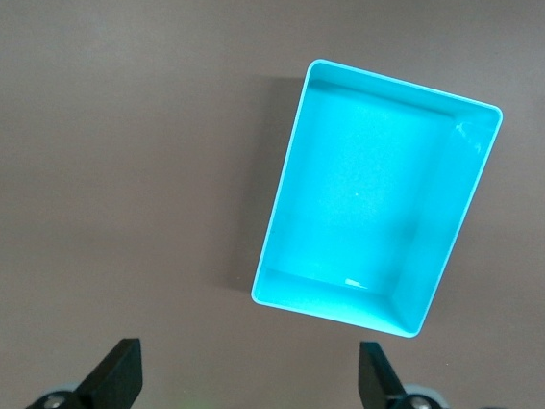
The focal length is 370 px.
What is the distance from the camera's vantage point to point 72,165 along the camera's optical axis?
563 mm

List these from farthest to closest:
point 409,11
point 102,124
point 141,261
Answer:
1. point 141,261
2. point 102,124
3. point 409,11

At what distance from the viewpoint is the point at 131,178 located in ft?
1.858

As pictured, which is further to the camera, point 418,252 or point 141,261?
point 141,261

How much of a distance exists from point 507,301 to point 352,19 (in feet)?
1.659

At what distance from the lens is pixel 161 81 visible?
1.747 ft

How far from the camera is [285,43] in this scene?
1.696 feet

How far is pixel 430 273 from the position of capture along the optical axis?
484 millimetres

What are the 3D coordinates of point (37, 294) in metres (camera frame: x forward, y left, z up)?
(0.616, 0.390, -0.151)

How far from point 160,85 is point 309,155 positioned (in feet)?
0.773

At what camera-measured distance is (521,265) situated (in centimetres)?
58.3

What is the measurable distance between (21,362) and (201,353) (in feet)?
1.049

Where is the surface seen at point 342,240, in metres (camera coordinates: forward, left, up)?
(0.582, -0.110, -0.056)

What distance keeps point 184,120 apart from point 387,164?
306mm

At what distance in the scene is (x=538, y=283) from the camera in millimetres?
590

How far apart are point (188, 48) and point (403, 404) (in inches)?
20.58

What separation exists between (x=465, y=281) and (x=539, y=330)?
0.539ft

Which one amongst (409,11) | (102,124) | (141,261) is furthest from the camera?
(141,261)

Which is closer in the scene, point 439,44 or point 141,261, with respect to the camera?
point 439,44

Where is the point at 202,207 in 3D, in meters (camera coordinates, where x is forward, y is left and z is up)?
(0.574, 0.108, -0.005)

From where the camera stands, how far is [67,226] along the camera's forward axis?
1.925 feet

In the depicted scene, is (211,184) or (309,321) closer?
(211,184)

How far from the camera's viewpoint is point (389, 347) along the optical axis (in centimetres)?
62.4
